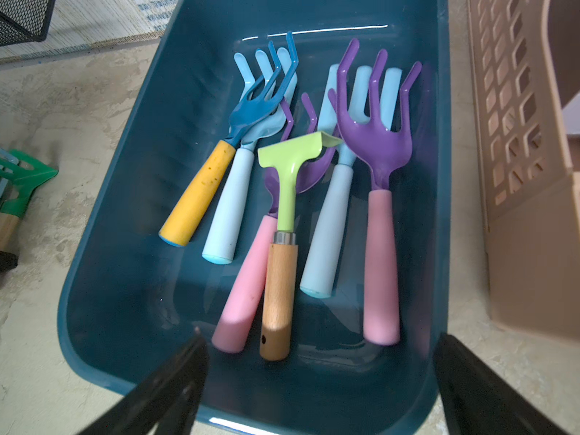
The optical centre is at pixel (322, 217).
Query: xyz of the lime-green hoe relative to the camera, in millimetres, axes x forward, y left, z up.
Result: (195, 28, 27)
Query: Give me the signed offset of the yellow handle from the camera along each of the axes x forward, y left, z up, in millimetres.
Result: (234, 113, 25)
